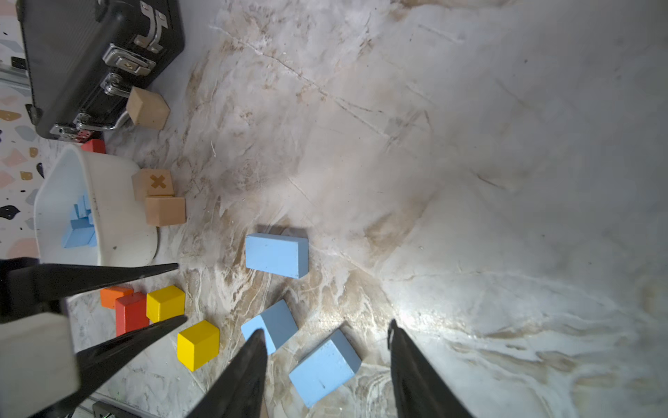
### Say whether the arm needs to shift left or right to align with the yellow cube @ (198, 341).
Left.

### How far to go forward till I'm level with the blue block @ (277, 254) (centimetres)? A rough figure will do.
10 cm.

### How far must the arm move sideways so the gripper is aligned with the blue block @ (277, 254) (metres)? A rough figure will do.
0.04 m left.

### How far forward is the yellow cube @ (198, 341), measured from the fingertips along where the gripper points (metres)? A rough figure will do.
0.10 m.

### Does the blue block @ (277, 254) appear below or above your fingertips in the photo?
Above.

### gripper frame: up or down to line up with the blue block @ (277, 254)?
Down.

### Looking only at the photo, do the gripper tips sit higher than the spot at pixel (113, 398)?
Yes.

